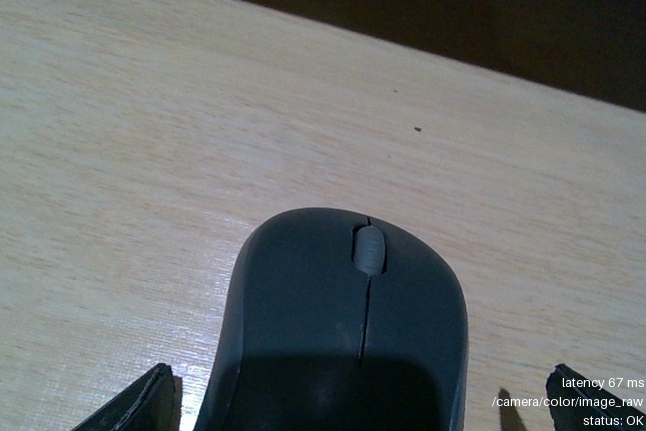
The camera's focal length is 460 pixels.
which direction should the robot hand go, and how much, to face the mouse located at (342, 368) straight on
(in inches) 0.1 to the left / 0.4 up
